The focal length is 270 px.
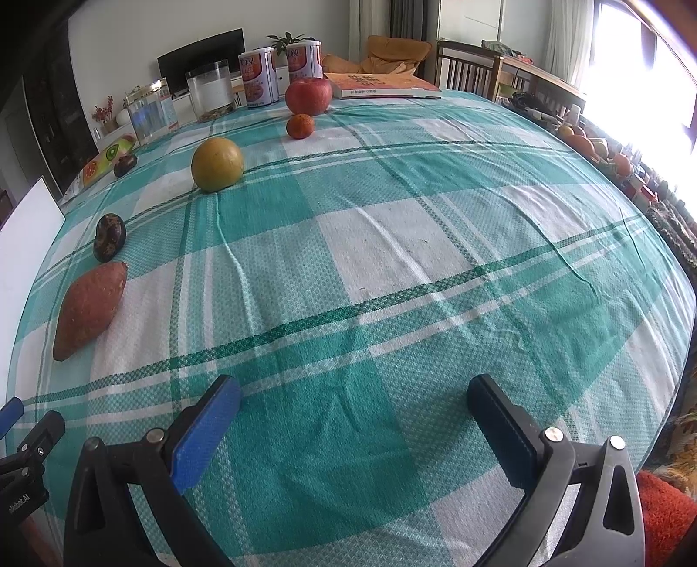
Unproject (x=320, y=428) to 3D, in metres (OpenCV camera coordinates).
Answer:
(-0.013, 0.052, 0.099)

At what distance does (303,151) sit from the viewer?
0.775ft

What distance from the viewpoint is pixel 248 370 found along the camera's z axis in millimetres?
113

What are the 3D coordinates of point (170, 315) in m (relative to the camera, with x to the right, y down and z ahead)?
(-0.105, 0.009, 0.129)

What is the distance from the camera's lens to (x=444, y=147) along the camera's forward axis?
24.8cm

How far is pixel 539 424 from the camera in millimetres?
94

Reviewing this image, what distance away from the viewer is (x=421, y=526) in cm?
7.4

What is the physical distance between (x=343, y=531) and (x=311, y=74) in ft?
1.892

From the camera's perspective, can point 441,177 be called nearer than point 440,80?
Yes

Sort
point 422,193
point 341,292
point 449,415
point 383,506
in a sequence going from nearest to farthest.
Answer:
1. point 383,506
2. point 449,415
3. point 341,292
4. point 422,193

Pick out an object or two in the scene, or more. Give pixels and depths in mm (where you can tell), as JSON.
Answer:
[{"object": "brown sweet potato", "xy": [89, 309]}, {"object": "dark round fruit", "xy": [109, 237]}, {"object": "yellow-green fruit", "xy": [217, 157], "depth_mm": 175}, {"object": "red apple", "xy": [308, 96], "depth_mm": 282}, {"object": "orange book", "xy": [379, 85], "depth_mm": 371}, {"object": "cloth", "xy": [392, 244], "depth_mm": 159}]

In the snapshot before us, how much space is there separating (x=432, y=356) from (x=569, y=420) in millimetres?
85

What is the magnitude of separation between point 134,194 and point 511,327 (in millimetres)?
392

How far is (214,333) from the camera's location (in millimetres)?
124

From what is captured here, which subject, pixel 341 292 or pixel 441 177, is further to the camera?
pixel 441 177

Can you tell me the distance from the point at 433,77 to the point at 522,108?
5.805ft

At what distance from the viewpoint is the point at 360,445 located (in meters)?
0.096

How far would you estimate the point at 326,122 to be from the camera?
0.954ft
